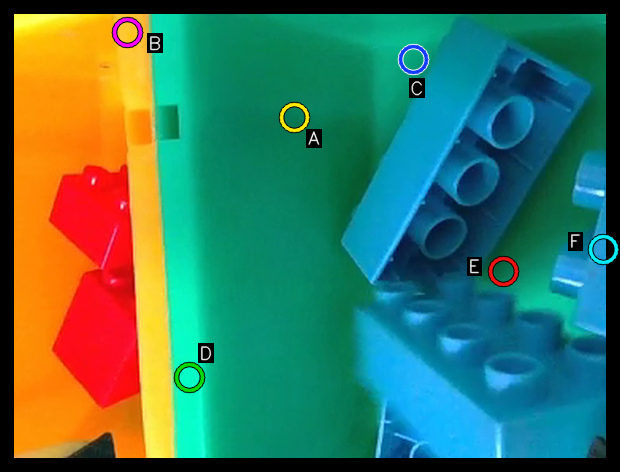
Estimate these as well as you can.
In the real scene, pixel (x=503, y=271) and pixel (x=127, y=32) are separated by 112 millimeters, point to point.
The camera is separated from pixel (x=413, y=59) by 174 millimeters.
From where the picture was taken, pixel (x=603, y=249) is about 105 millimeters away.
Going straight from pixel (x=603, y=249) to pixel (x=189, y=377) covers 85 millimeters.
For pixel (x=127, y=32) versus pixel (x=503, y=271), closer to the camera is pixel (x=127, y=32).
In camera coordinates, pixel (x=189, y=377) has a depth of 131 millimeters.
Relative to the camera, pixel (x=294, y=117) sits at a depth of 150 millimeters.
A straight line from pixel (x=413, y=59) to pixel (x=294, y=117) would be 46 millimeters long.
